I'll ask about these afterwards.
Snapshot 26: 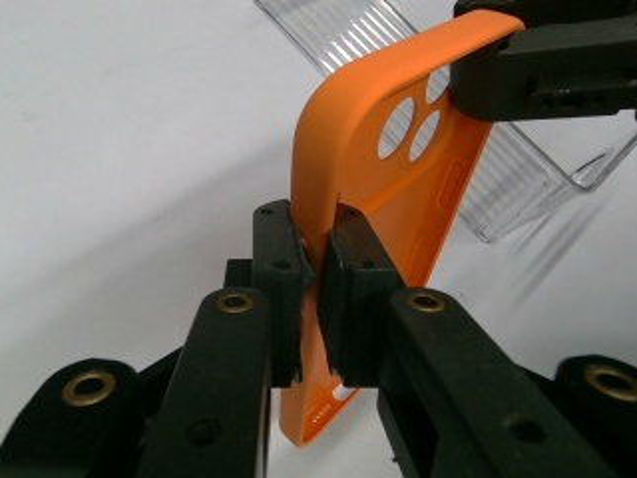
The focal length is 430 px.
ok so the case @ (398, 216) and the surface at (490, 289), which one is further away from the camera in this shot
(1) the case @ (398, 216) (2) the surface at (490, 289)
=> (2)
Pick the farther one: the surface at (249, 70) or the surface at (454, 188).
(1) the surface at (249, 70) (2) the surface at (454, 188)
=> (1)
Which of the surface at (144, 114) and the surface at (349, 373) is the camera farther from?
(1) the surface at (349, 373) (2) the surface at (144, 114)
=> (2)
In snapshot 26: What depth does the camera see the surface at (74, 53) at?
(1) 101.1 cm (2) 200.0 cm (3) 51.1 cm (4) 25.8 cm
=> (4)
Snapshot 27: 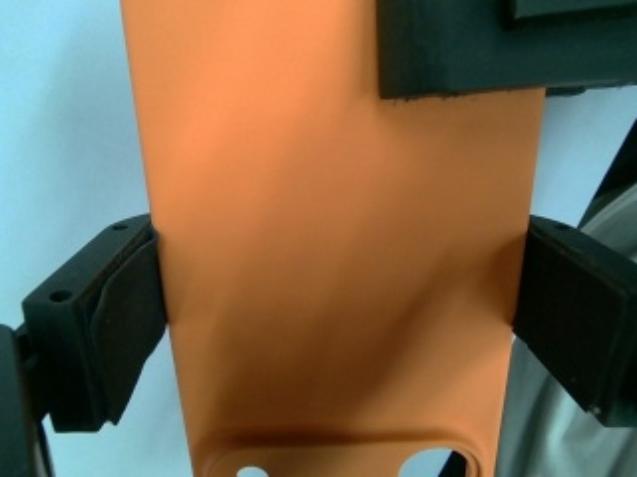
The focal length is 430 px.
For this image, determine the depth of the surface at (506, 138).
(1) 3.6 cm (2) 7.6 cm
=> (2)
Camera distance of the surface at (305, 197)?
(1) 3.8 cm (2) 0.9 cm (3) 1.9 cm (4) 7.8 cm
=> (4)
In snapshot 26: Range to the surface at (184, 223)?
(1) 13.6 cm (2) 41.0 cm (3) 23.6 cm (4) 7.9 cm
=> (3)
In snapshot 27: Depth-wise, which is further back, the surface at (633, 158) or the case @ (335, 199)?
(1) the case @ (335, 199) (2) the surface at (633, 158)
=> (2)
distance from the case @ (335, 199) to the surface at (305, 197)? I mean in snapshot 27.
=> 0.5 cm
